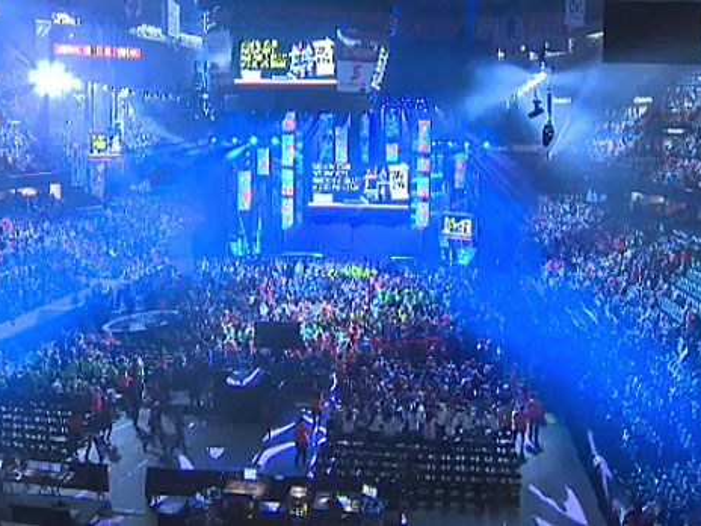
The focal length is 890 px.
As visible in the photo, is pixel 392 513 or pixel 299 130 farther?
pixel 299 130

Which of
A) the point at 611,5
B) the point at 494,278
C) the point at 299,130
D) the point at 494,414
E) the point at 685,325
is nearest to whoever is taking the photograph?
the point at 611,5

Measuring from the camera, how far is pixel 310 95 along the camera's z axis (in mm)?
27004

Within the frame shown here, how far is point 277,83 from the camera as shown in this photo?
26.5m

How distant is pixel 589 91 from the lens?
1789 inches

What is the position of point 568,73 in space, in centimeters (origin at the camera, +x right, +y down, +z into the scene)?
(1103, -959, 4564)

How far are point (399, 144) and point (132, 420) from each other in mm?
25641

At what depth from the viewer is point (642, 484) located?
14111 millimetres

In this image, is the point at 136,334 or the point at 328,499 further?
the point at 136,334

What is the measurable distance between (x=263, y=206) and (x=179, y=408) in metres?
24.3

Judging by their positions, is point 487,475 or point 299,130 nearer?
point 487,475

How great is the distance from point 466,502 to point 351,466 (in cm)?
204

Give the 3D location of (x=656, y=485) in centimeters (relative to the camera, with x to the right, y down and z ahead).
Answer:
(467, 341, 1384)

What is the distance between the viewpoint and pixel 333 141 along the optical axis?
139 feet

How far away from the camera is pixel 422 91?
20.2 meters

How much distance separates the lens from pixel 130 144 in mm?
45607

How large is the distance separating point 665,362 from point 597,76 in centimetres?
2634

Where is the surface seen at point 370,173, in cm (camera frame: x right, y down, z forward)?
(94, -419, 4164)

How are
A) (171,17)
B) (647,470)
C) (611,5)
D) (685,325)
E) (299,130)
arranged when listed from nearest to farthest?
(611,5)
(647,470)
(685,325)
(171,17)
(299,130)

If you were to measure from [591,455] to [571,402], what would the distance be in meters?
2.78

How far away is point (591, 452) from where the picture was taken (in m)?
16.8

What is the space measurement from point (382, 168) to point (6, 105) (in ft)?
55.2

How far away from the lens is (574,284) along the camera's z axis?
29.9m
